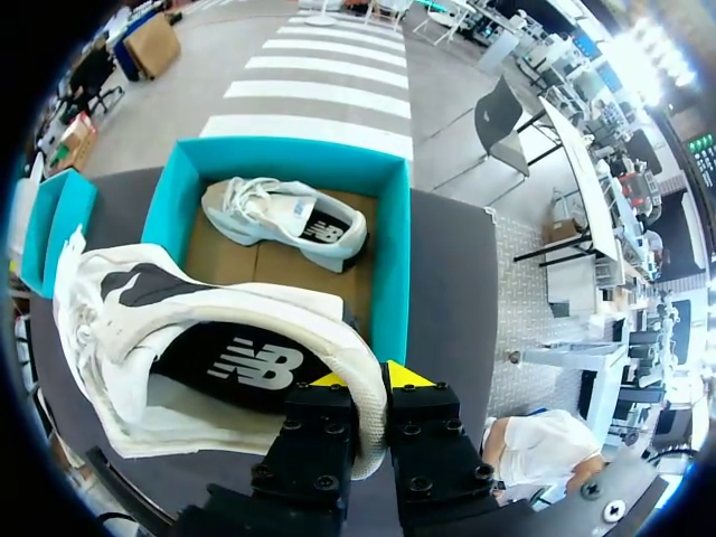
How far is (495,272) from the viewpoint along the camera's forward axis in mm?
520

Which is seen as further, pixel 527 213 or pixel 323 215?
pixel 527 213

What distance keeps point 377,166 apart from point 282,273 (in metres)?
0.236

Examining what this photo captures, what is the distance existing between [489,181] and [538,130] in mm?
676

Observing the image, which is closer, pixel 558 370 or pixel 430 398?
pixel 430 398

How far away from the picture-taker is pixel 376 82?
147.0 cm

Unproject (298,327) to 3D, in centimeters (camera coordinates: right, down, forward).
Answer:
(-2.7, 1.8, 7.9)

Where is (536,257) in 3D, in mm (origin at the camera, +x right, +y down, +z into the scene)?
(1399, -149, 1678)

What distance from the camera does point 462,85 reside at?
1817 mm

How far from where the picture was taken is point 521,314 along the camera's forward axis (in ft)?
5.028

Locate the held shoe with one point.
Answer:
(191, 337)

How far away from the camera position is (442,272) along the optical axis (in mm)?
473

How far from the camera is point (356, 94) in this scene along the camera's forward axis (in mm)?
1391

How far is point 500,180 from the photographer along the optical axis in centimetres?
169.1

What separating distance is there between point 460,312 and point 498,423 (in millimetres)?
587

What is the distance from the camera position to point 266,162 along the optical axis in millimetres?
322

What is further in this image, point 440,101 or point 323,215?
point 440,101

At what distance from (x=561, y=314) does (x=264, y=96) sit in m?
3.049
